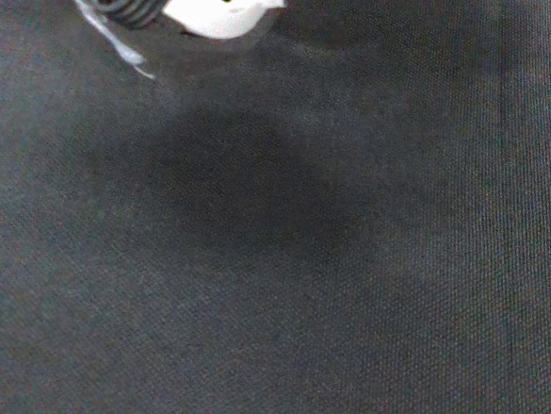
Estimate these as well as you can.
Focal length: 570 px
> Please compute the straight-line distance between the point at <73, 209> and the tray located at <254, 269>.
No tray visible.
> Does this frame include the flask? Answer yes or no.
No.
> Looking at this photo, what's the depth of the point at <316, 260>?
4.7 inches.
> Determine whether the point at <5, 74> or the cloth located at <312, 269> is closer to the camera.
The cloth located at <312, 269>.
